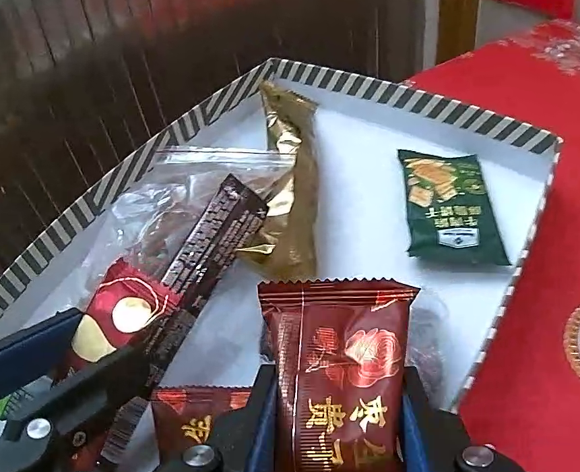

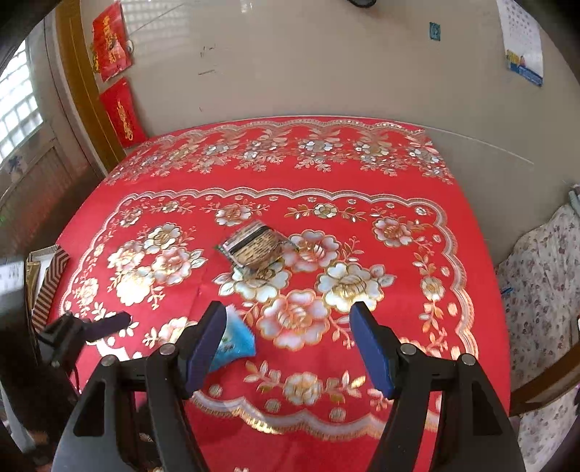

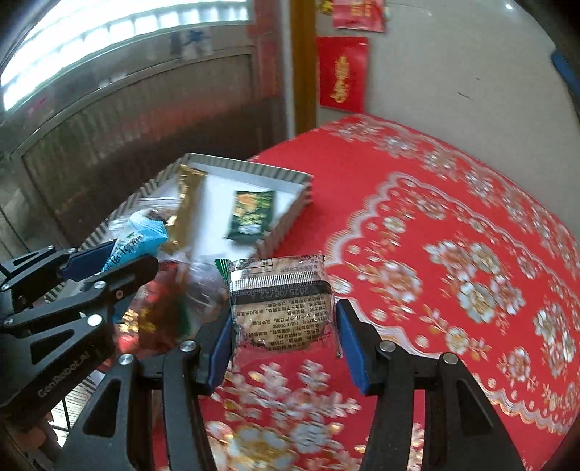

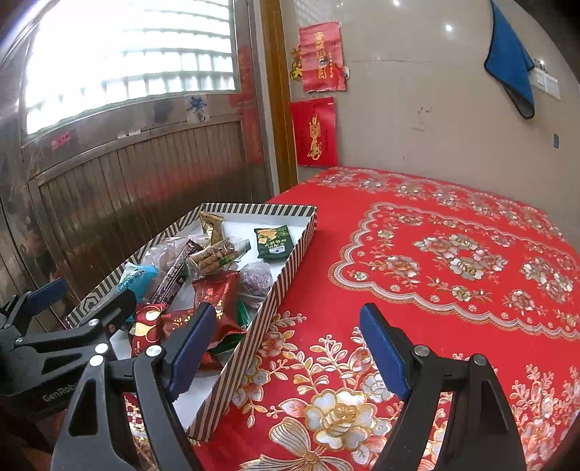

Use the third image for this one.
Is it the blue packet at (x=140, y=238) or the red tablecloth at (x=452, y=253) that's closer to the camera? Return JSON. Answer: {"estimate": "blue packet"}
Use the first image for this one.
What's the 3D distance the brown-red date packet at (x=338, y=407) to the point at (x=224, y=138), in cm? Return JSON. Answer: {"estimate_cm": 22.9}
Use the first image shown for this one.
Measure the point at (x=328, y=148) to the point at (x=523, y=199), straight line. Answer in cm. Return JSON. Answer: {"estimate_cm": 13.0}
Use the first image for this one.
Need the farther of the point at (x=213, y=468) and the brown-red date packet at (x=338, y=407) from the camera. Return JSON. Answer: {"estimate": "brown-red date packet at (x=338, y=407)"}
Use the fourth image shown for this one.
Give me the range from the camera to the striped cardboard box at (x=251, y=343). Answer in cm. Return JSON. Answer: {"estimate_cm": 16.4}
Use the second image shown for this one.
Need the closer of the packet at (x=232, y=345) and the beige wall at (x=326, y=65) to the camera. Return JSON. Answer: {"estimate": "packet"}
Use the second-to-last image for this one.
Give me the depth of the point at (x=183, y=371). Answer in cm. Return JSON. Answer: {"estimate_cm": 6.1}
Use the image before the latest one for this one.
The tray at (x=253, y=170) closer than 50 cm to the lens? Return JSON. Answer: {"estimate": true}
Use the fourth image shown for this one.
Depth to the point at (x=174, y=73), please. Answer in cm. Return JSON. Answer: {"estimate_cm": 38.2}
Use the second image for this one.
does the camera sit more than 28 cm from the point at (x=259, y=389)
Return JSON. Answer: {"estimate": false}
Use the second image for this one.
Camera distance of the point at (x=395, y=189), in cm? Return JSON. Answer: {"estimate_cm": 28.1}
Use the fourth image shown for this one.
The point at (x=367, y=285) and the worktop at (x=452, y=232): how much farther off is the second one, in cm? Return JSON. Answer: {"estimate_cm": 7.7}
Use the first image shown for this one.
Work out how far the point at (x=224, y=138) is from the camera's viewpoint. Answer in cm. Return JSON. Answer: {"estimate_cm": 28.9}
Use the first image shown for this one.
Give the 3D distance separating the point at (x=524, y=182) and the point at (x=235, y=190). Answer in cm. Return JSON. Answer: {"estimate_cm": 17.3}
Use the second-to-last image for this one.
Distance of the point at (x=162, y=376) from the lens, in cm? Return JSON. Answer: {"estimate_cm": 6.1}
